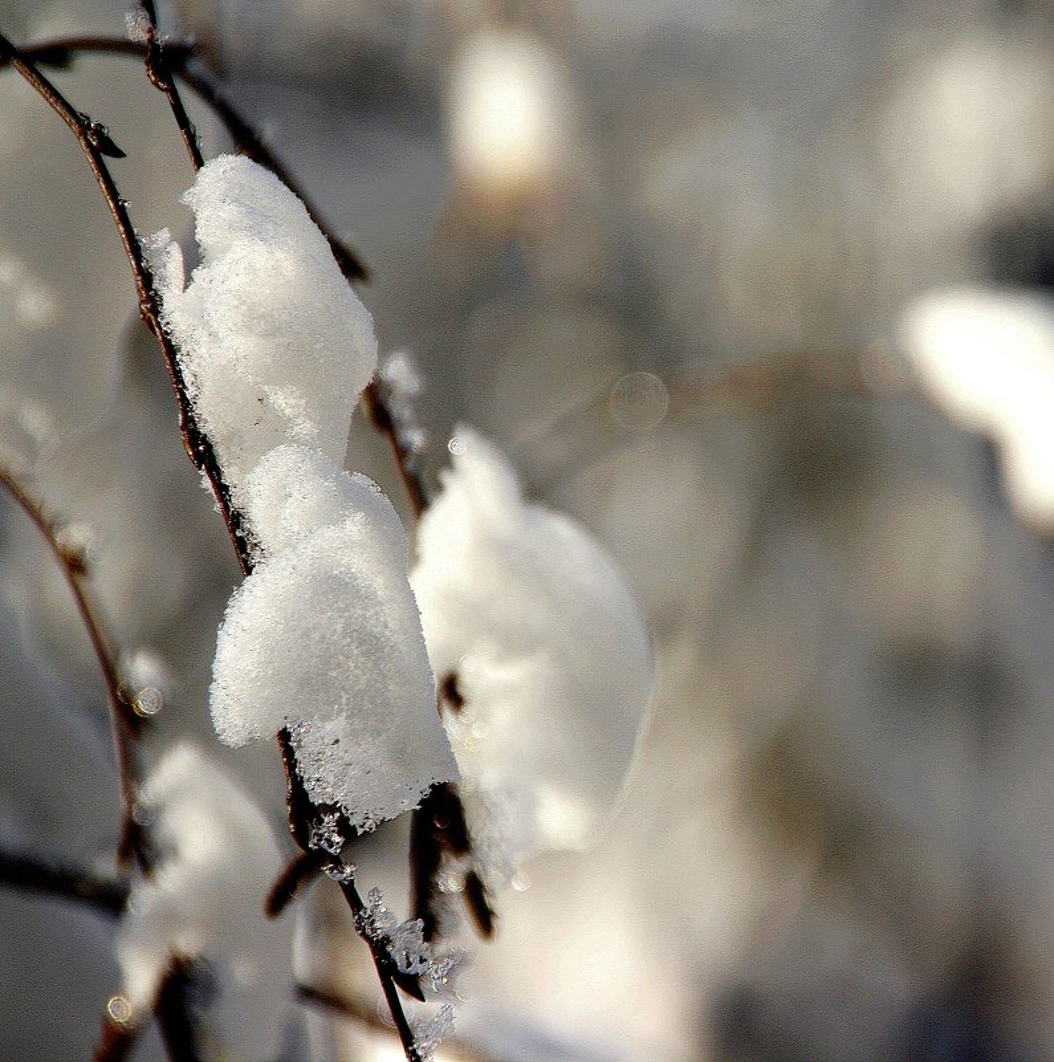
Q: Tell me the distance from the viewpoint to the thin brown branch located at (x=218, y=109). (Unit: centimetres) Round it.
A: 18 centimetres
